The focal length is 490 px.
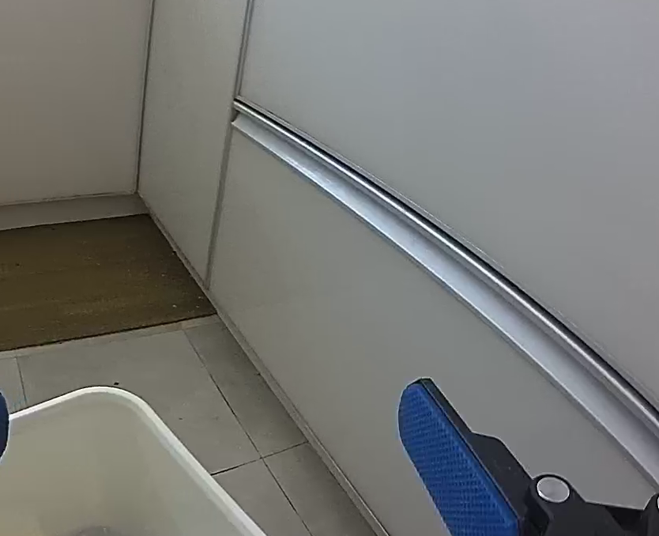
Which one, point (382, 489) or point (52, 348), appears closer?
point (382, 489)

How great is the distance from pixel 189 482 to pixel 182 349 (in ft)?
1.63

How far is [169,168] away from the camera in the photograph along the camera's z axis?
2.885 ft

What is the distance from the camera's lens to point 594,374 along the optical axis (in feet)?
1.02

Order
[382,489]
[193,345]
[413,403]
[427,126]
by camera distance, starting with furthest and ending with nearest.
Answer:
[193,345]
[382,489]
[427,126]
[413,403]

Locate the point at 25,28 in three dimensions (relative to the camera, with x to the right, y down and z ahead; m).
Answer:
(-0.540, -0.457, 0.699)

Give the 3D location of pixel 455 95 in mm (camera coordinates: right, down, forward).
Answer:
(110, -139, 380)

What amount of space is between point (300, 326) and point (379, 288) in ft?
0.51

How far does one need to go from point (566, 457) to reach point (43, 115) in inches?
39.43

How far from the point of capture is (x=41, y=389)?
0.63 metres

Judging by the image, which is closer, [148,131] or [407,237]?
[407,237]

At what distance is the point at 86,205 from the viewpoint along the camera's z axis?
1005mm

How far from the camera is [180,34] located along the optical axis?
757mm

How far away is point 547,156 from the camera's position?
325 mm

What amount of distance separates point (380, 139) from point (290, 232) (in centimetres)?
18.7

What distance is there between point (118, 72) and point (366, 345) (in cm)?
75.4

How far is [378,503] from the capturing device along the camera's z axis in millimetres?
516

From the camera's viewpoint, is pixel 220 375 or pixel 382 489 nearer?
pixel 382 489

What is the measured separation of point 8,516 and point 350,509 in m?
0.45

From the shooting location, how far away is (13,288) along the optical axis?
2.556 feet

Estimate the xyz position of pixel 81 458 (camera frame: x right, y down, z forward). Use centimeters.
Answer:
(-20.6, 17.1, 36.2)

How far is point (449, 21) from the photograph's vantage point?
0.36 meters

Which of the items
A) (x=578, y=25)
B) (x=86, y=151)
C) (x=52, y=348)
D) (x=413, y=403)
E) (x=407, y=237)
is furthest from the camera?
(x=86, y=151)
